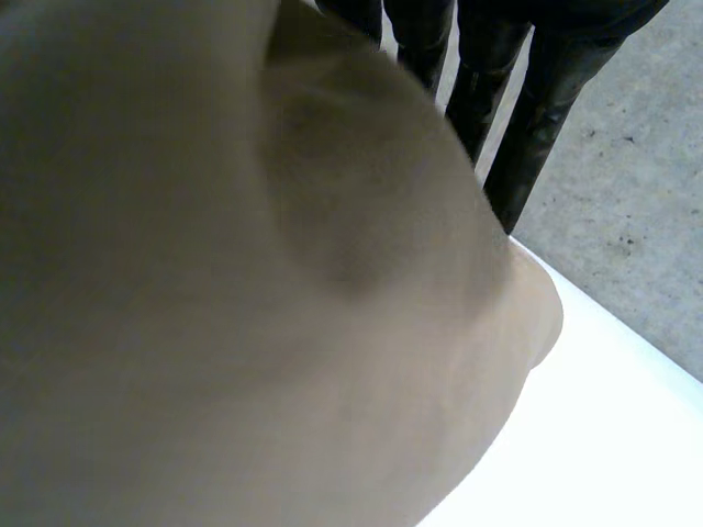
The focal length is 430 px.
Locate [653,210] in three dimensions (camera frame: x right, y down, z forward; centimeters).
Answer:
(34.6, -5.6, 48.5)

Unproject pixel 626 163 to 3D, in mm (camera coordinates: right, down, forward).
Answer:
(322, -112, 495)

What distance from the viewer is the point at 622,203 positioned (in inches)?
19.68

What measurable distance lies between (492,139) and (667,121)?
189mm

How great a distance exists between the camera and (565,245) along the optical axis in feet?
1.756

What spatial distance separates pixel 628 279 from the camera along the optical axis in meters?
0.503

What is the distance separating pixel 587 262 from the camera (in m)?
0.524

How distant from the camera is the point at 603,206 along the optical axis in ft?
1.674

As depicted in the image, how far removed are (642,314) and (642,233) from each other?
0.310 feet

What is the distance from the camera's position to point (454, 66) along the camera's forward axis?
0.586 metres

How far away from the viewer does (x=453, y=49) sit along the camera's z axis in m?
0.586

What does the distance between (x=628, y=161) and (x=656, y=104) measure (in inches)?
2.56

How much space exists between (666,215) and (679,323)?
0.400 feet

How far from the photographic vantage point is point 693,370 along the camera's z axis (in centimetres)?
47.7
